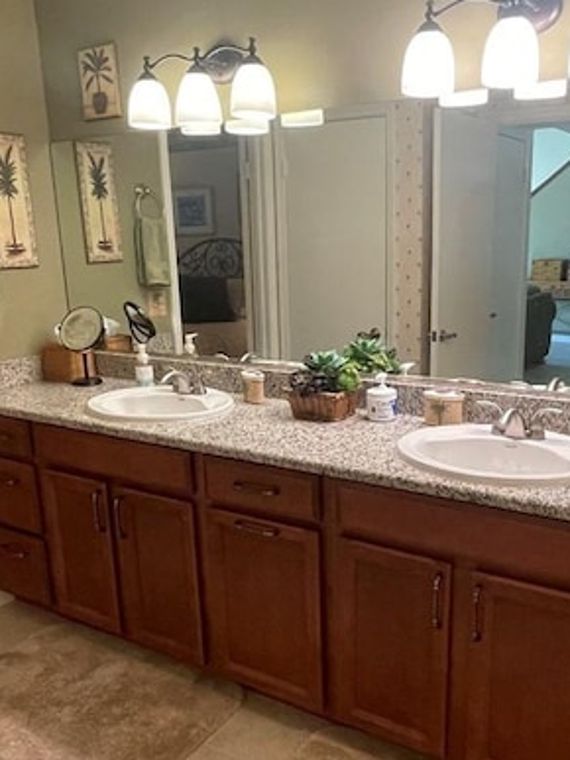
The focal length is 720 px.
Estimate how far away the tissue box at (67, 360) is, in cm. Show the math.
Endpoints: (39, 364), (96, 364)
Actual size ≈ 22.4 cm
Size in the image = 96 − 39 = 57 px
Depth = focal length × actual size / size in the image = 720 × 22.4 / 57 = 282.9 cm
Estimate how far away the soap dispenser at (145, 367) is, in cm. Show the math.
Endpoints: (144, 343), (144, 386)
Actual size ≈ 16.1 cm
Size in the image = 386 − 343 = 43 px
Depth = focal length × actual size / size in the image = 720 × 16.1 / 43 = 269.6 cm
